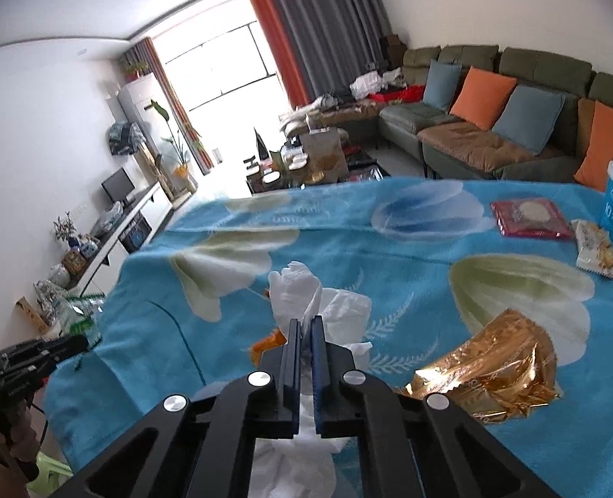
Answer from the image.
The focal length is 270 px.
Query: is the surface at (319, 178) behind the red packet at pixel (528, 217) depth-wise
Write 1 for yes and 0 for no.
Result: 1
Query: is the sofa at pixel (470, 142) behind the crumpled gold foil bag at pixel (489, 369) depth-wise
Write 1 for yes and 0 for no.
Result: 1
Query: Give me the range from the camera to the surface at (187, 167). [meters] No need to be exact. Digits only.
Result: 2.95
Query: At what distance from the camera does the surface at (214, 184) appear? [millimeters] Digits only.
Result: 2946
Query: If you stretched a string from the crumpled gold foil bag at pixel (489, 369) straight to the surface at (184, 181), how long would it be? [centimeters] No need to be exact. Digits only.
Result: 334
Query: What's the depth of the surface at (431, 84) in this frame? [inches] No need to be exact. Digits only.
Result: 64
